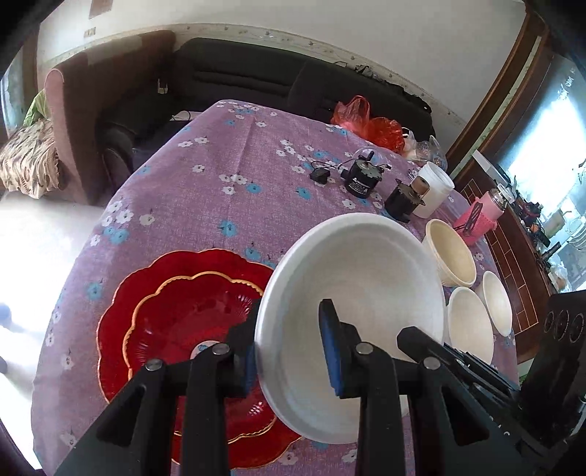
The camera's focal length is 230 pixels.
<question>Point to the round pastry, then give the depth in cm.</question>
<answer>Not visible.</answer>
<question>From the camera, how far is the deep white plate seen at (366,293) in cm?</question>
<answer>15.2</answer>
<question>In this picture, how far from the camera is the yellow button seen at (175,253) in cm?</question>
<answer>Not in the image.</answer>
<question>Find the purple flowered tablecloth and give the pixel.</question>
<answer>(219,175)</answer>
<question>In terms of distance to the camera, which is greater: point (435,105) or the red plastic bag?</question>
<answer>point (435,105)</answer>
